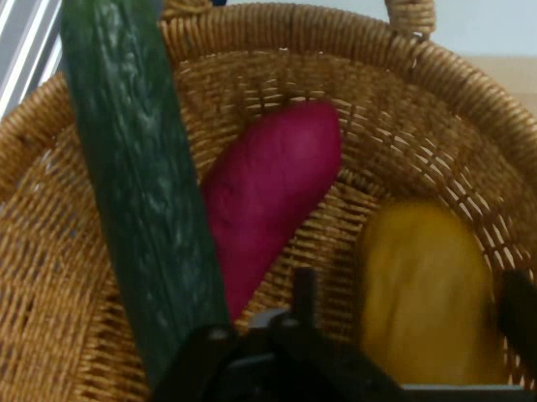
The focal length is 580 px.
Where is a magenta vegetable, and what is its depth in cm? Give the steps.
Pixel: (267, 195)
Edges: (214, 164), (300, 225)
Apparent size = sqrt((300 - 214)^2 + (225 - 164)^2) = 105 px
Physical size: about 4.9 cm
Depth = focal length * physical size / apparent size = 580 * 4.9 / 105 = 27.1 cm
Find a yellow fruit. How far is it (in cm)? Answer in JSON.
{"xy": [427, 292], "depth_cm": 20.7}
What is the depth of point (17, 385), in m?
0.264
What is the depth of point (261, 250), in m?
0.260
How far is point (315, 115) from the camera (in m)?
0.262
